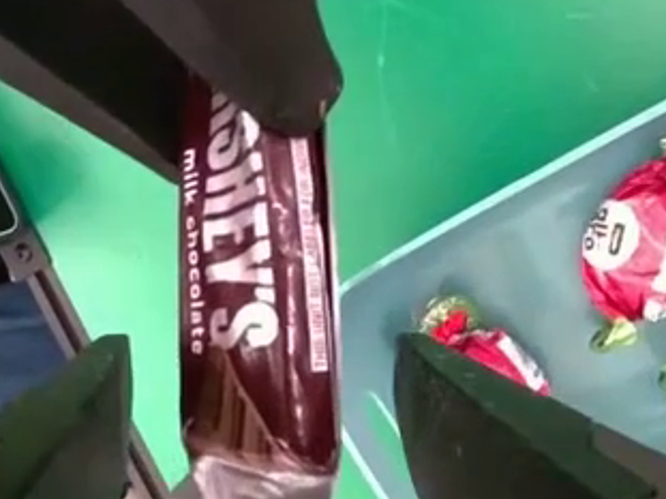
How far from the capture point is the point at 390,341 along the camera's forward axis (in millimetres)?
237

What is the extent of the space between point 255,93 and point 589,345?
0.176 m

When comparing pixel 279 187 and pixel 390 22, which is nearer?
pixel 279 187

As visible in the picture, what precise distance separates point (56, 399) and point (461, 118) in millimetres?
181

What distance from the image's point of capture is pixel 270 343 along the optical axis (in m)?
0.093

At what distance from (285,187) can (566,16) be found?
152 mm

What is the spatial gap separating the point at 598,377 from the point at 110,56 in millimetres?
188

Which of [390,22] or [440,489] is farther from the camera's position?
[390,22]

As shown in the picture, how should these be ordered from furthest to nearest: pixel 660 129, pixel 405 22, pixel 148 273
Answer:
pixel 148 273 → pixel 405 22 → pixel 660 129

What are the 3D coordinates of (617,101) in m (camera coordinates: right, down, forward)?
(0.080, -0.043, 0.218)

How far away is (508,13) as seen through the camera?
0.720 ft

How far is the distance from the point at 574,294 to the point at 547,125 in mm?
53

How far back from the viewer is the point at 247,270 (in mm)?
96

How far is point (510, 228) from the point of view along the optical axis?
232 millimetres

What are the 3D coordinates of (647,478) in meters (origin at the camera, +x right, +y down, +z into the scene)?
(0.027, 0.020, 0.067)

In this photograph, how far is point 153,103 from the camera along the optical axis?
4.28 inches

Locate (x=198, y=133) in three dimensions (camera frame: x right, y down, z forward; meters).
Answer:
(-0.021, -0.018, 0.105)

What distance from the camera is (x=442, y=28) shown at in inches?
8.88

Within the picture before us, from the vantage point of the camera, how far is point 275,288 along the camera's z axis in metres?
0.094

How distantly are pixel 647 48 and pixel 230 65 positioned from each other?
0.164 metres

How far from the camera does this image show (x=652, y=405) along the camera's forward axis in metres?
0.231

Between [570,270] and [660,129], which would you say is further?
[570,270]

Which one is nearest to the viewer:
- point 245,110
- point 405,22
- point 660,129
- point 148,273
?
point 245,110
